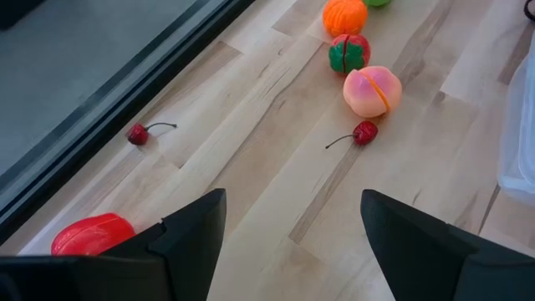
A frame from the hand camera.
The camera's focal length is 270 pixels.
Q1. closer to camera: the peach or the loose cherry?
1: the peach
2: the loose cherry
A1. 1

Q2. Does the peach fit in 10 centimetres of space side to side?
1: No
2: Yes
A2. 2

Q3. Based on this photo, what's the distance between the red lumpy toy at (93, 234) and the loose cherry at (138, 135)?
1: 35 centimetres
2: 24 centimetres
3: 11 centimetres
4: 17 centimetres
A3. 3

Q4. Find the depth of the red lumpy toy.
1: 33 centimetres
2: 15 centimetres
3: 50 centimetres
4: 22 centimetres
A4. 4

